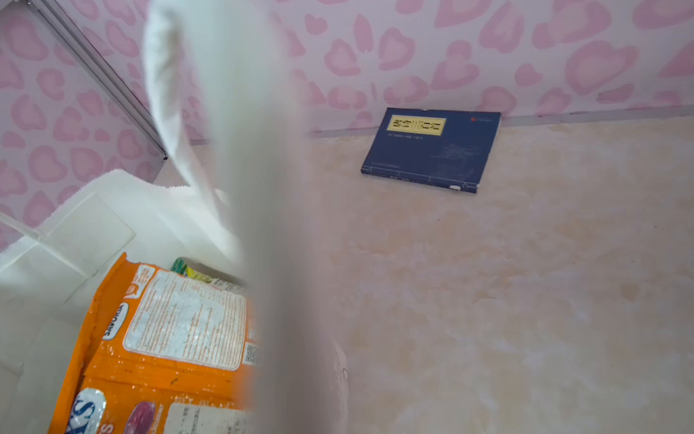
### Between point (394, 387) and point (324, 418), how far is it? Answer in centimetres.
Roughly 33.6cm in a straight line.

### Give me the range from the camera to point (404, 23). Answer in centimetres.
50.4cm.

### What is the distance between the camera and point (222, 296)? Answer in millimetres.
It's about 180mm away.

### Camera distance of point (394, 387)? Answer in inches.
Around 15.1in.

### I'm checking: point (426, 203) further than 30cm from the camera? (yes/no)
Yes.

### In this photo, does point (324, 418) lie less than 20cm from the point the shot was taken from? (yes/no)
Yes.

